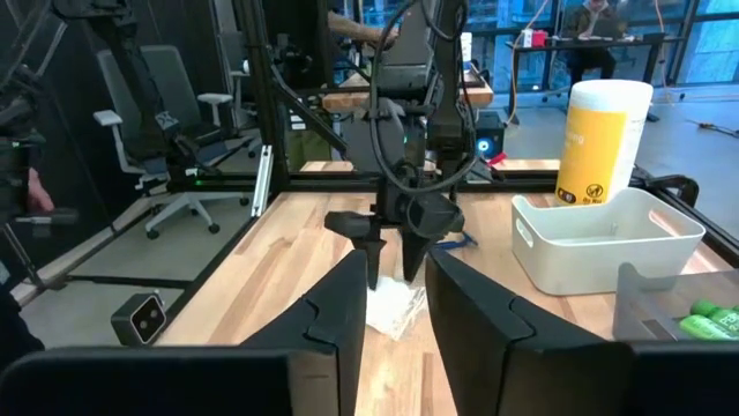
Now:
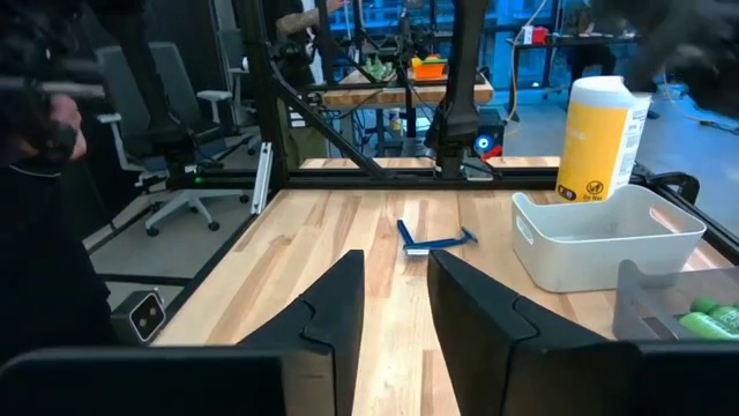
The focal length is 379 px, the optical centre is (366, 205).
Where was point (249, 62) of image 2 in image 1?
[250, 66]
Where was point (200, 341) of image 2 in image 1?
[201, 342]
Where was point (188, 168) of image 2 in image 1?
[189, 170]
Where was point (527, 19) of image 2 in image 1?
[526, 22]
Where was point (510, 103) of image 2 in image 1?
[510, 106]
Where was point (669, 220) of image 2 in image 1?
[668, 223]
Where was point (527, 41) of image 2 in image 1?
[526, 44]
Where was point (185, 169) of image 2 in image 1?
[186, 171]
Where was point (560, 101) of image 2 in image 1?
[560, 104]
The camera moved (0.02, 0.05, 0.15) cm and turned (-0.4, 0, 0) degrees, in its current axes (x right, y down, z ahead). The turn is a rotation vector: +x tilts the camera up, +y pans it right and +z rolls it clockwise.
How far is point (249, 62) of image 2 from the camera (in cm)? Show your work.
In image 1: (250, 66)
Lens distortion: small
Without the rotation = (250, 66) rotated by (0.4, 0, 0) degrees = (250, 63)
Parallax in x = 250 - 249 = 1 px, too small to triangulate
Estimated depth ≈ 68.7 cm
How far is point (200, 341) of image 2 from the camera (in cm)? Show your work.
In image 1: (201, 342)
Lens distortion: small
Without the rotation = (201, 342) rotated by (0.4, 0, 0) degrees = (201, 339)
Parallax in y = 339 - 341 = -2 px, too small to triangulate
Estimated depth ≈ 43.7 cm
